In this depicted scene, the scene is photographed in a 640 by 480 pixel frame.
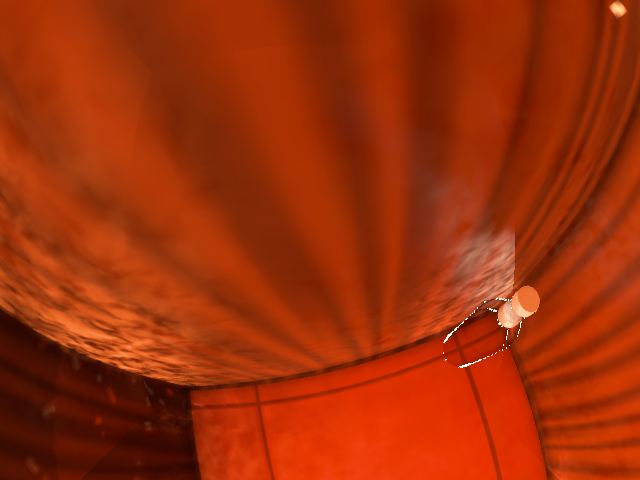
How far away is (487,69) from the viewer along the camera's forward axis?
64 mm

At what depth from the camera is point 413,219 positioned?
12.8cm

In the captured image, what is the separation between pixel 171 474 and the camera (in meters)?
0.257

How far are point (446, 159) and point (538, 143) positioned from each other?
0.073 meters

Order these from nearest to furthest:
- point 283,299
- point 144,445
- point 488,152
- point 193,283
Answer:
point 488,152, point 193,283, point 283,299, point 144,445

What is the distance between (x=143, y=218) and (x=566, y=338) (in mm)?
509

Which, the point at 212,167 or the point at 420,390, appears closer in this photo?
the point at 212,167

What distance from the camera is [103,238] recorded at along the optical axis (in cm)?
8.9

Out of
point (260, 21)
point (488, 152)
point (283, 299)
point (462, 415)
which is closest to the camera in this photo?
point (260, 21)

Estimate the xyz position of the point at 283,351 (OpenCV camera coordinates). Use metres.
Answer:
(-0.045, 0.136, 0.281)

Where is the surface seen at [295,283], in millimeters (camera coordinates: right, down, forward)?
(-15, 27, 154)

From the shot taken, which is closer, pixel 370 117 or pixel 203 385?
pixel 370 117

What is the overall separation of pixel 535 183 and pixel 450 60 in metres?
0.127

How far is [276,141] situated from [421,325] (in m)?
0.347

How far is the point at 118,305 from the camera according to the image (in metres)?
0.136

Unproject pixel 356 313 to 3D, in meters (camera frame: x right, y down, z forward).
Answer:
(0.034, 0.068, 0.222)

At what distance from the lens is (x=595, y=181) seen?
0.479 feet

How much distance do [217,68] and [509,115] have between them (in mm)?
121

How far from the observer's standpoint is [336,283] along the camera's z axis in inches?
6.52

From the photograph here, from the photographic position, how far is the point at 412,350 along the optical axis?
0.433 m

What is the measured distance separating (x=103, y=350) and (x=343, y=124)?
1.188 feet

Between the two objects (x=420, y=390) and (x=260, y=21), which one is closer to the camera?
(x=260, y=21)

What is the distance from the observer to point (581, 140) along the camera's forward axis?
0.321 ft
